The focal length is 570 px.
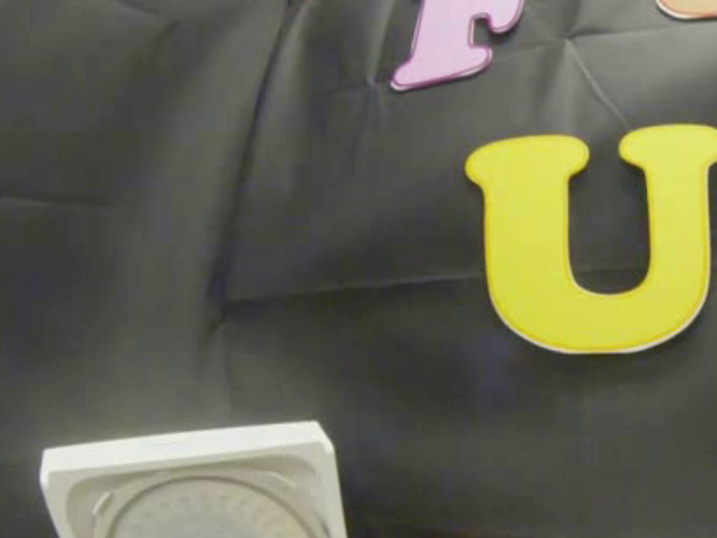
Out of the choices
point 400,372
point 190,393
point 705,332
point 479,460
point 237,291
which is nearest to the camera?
point 705,332

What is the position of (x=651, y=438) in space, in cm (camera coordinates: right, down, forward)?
(35.9, 24.6, 60.2)

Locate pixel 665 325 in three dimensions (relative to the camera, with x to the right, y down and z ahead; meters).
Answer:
(0.373, 0.075, 0.605)

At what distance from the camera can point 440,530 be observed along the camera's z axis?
0.775 meters

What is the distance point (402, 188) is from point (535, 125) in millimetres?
229

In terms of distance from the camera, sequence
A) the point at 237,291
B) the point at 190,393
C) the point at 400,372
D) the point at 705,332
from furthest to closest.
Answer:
the point at 237,291
the point at 190,393
the point at 400,372
the point at 705,332

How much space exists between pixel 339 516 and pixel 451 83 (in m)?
0.724

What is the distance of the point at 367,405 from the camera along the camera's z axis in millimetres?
864

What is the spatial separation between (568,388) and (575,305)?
12.5 centimetres

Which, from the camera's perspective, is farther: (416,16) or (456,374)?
(416,16)

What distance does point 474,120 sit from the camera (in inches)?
32.41

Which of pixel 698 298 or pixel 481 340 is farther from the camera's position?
pixel 481 340

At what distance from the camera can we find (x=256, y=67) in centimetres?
112.5

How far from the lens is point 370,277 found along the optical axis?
880 mm

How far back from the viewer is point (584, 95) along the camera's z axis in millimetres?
725

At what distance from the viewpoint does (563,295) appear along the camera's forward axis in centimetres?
68.9

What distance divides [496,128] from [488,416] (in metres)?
0.472

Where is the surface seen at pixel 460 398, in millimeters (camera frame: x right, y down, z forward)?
(140, 207, 765)

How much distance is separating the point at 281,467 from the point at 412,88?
28.09 inches

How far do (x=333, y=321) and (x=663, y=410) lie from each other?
0.533 metres

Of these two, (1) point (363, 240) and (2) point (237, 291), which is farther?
(2) point (237, 291)

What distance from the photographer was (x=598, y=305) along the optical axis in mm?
660

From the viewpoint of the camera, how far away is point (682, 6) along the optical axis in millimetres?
657
